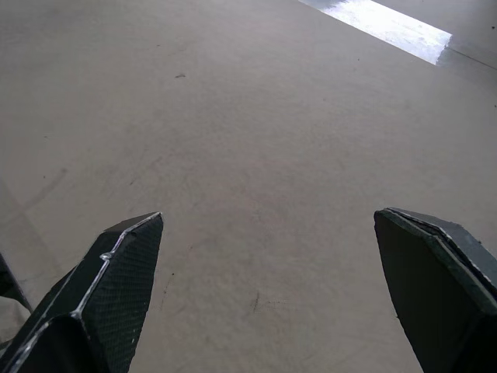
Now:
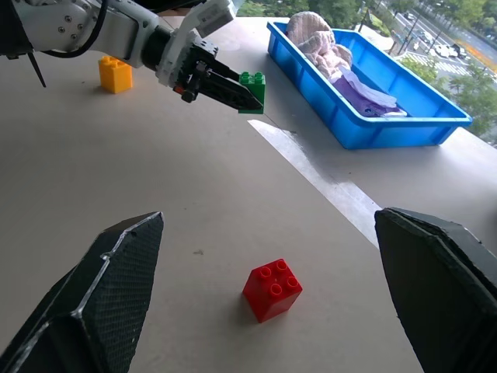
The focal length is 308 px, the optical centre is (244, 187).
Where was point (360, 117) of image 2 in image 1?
out of view
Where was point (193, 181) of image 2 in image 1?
[159, 23]
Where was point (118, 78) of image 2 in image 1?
out of view
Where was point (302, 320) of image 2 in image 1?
[294, 103]
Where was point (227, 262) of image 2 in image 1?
[209, 77]
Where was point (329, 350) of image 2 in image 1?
[326, 118]
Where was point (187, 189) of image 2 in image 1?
[155, 31]
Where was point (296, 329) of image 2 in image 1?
[289, 111]
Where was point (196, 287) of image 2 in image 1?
[181, 101]
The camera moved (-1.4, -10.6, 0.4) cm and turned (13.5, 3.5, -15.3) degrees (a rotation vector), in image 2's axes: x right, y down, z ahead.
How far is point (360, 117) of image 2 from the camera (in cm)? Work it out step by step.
Match in image 1: out of view, so can't triangulate
Estimated depth ~ 40.1 cm
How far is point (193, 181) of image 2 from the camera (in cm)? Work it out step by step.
Match in image 1: (159, 23)
Lens distortion: small
With the camera's turn undone = (159, 23) rotated by (-13.5, -3.5, 15.3) degrees = (181, 88)
Disparity in y = 88 - 181 = -93 px
Pixels from centre = 88 - 187 = -99 px
Depth = (focal length * move down - pixels from centre * move ahead) / disparity = (308 * (-10.6) - (-99) * 0.4) / (-93) = (-3264.8 - (-39.6)) / (-93) = -3225.2 / (-93) = 34.7 cm
